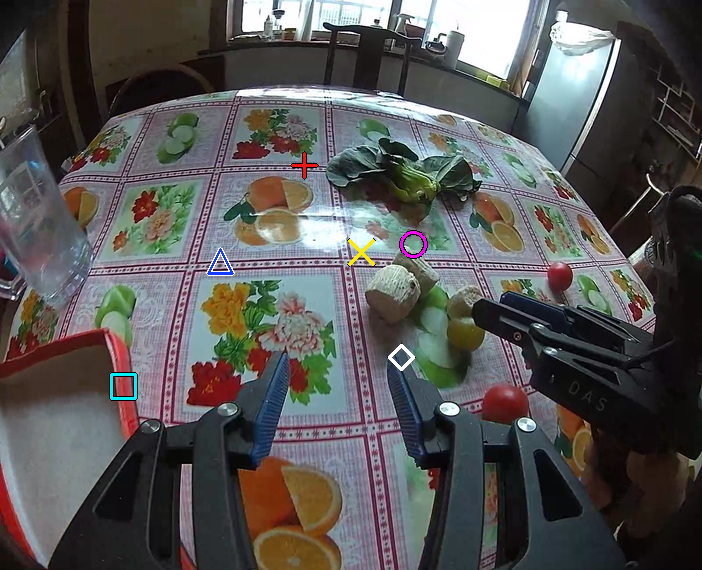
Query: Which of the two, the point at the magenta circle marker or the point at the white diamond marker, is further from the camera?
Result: the point at the magenta circle marker
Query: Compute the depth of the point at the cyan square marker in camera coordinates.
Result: 10.9 cm
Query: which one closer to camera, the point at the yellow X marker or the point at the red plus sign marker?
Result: the point at the yellow X marker
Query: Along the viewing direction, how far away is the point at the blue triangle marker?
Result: 19.8 cm
